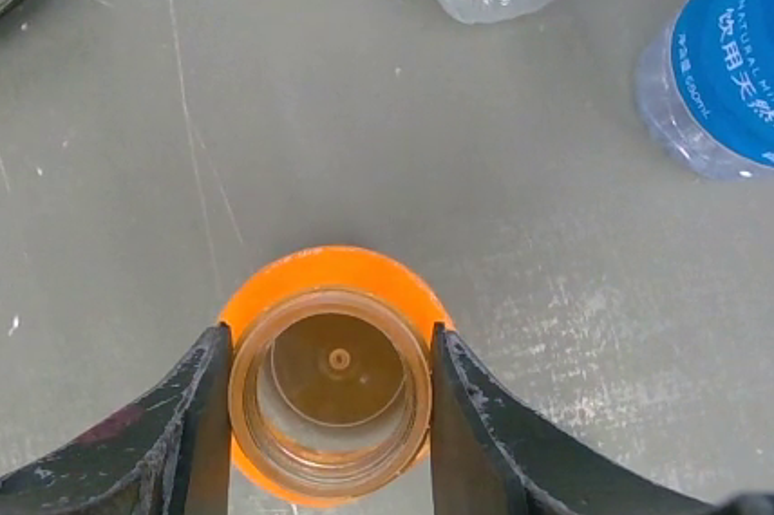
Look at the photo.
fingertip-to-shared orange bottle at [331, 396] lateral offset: 0.2 cm left
